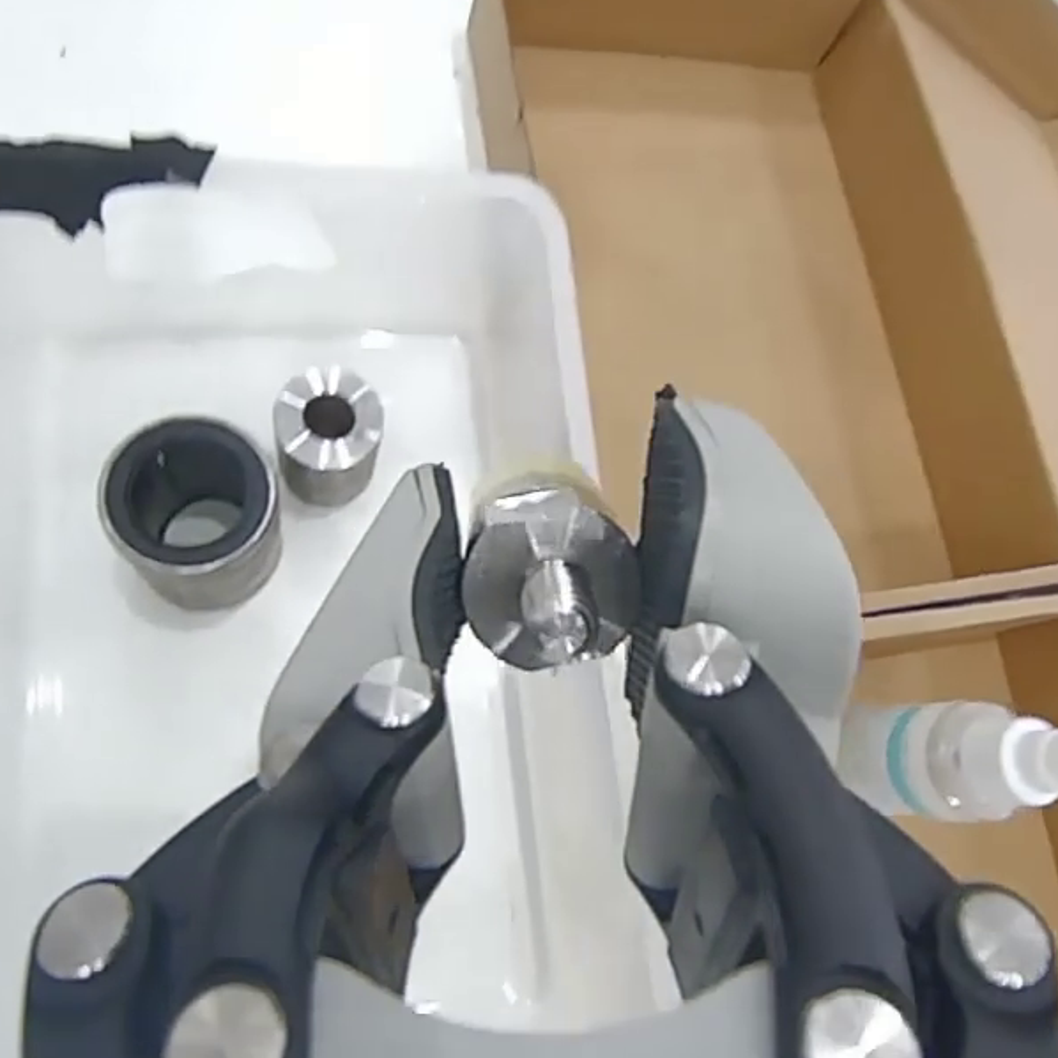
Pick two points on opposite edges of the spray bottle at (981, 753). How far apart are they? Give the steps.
True size ≈ 3.9 cm
Edge pixels: (981, 703), (981, 823)
Size in pixels = 823 − 703 = 120 px
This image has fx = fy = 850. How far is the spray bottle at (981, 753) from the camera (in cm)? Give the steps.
Distance = focal length × true size / size in pixels = 850 × 3.9 / 120 = 27.6 cm
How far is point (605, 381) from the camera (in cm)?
38.6
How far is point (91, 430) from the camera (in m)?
0.320
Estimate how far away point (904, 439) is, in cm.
42.5
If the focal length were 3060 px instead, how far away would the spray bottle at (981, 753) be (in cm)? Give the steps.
Distance = focal length × true size / size in pixels = 3060 × 3.9 / 120 = 99.5 cm
